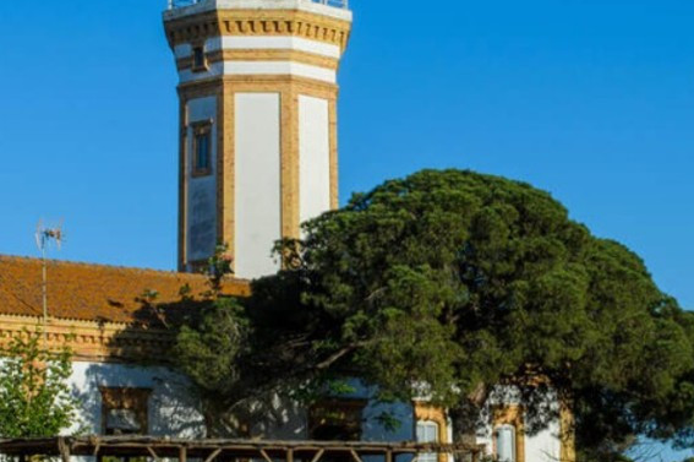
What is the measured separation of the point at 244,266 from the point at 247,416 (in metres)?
5.81

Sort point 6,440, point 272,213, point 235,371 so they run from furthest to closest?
point 272,213 > point 235,371 > point 6,440

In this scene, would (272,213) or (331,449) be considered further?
(272,213)

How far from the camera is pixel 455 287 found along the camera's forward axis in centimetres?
2980

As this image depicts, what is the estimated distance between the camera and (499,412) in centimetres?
3497

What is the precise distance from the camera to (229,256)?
3763 cm

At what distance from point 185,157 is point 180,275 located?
4.18m

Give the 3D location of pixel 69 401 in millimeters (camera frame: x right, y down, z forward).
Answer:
(-4851, 2973, 30309)

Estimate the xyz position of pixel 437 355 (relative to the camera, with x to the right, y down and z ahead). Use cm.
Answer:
(151, 208, 2840)

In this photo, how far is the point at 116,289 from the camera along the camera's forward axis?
111ft

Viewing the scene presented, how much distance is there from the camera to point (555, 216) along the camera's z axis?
30901mm

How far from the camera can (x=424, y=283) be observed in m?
28.6

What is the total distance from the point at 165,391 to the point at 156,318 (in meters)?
1.51

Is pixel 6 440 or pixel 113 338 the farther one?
pixel 113 338

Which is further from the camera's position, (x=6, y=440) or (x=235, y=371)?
(x=235, y=371)

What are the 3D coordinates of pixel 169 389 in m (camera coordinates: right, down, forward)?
(-3.30, 2.95, 32.21)

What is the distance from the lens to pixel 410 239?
2959 cm

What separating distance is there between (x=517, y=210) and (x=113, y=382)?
8030mm

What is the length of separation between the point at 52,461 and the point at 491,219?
8661mm

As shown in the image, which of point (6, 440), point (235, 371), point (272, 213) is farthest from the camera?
point (272, 213)

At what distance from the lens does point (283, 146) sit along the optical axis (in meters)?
38.0

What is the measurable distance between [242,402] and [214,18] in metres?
10.2

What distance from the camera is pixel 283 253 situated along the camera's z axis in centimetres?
3234
